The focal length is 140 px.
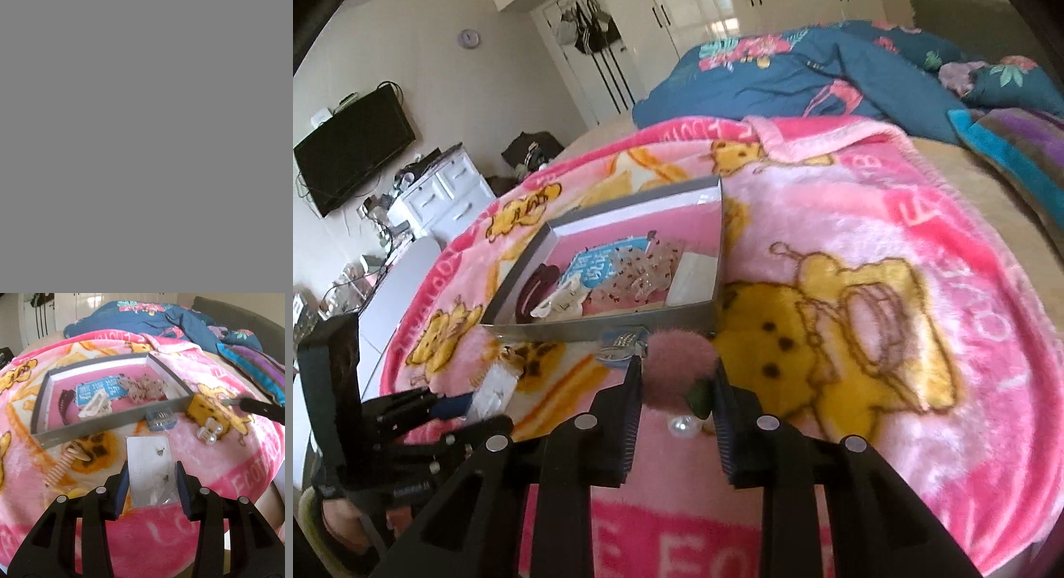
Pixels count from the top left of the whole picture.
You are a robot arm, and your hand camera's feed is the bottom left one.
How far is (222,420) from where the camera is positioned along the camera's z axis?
254 millimetres

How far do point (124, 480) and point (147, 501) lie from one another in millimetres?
25

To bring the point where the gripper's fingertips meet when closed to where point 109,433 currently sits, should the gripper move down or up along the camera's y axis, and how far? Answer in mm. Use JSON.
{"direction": "up", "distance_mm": 35}

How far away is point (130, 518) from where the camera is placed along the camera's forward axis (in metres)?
0.141

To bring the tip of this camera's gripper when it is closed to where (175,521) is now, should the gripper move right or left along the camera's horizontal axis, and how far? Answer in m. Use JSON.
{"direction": "right", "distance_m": 0.030}

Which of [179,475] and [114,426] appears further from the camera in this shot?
[114,426]

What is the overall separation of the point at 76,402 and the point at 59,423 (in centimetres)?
6.1

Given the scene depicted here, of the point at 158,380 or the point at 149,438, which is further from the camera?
the point at 158,380

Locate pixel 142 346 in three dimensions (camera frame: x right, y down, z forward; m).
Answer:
(-0.008, -0.341, 0.436)

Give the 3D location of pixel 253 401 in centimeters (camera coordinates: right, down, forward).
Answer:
(13.9, -4.3, 12.4)

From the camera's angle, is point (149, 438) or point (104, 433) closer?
point (149, 438)

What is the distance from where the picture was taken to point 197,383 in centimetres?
32.8

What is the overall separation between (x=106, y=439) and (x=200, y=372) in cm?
36.5

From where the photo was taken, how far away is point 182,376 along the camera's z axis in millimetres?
340

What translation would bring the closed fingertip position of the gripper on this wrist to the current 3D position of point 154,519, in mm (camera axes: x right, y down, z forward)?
(4, 72, 12)

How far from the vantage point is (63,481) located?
0.157 m

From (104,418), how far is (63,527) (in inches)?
6.45

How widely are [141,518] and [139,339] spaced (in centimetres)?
58.9

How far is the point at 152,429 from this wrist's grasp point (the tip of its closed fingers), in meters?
0.094

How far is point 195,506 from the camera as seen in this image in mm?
65

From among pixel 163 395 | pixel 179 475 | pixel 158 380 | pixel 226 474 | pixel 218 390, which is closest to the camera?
pixel 179 475

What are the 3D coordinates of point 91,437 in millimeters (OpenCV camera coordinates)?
(-80, 3, 204)

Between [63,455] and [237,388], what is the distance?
0.520 metres

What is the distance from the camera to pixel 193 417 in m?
0.254

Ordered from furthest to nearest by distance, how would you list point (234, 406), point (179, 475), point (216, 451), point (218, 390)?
point (218, 390) > point (216, 451) > point (234, 406) > point (179, 475)

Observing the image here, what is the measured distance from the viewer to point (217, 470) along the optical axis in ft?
0.602

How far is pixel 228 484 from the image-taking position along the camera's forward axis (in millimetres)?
171
